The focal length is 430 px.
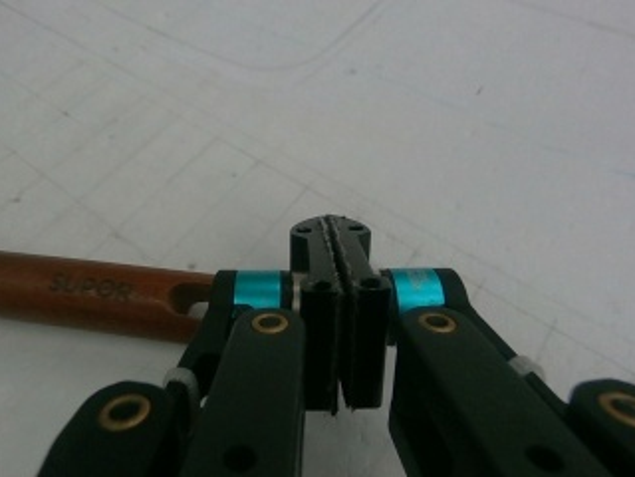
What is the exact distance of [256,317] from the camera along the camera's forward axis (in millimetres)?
70

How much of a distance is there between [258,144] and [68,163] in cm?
6.8

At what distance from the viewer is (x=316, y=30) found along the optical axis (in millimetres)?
185

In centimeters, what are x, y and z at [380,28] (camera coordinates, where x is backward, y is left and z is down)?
(-18.5, -2.6, -8.9)

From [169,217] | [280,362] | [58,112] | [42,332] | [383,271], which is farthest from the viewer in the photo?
[58,112]

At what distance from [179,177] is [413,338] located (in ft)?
0.336

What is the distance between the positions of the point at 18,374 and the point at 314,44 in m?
0.158

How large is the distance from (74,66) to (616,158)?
20.6 centimetres

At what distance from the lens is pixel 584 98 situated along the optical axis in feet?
0.536

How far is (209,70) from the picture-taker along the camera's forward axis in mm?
171

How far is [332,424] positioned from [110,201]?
3.82 inches

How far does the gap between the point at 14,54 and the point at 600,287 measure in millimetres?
236

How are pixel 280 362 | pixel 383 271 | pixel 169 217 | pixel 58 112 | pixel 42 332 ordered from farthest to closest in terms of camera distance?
pixel 58 112, pixel 169 217, pixel 42 332, pixel 383 271, pixel 280 362

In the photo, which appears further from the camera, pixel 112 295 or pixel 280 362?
pixel 112 295

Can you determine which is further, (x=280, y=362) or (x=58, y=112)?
(x=58, y=112)

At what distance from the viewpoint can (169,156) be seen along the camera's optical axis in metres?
0.147

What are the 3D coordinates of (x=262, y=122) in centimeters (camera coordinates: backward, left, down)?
(-15.6, 2.0, -4.2)

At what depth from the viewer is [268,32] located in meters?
0.185

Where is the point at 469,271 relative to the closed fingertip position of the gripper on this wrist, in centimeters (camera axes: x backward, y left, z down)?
(-1.2, -4.3, 0.3)

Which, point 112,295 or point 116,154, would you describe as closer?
point 112,295

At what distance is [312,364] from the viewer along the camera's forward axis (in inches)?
3.07

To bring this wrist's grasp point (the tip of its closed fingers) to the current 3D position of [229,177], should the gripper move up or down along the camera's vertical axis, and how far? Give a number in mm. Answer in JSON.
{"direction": "up", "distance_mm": 27}

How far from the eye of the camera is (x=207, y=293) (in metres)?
0.091

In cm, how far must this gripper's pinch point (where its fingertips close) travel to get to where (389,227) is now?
3.1

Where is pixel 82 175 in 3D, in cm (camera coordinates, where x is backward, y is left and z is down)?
(-14.2, 8.1, -2.2)

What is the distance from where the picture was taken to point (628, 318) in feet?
0.390

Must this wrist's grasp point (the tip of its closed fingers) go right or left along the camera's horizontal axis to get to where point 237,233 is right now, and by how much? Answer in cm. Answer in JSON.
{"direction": "left", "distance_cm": 2.4}
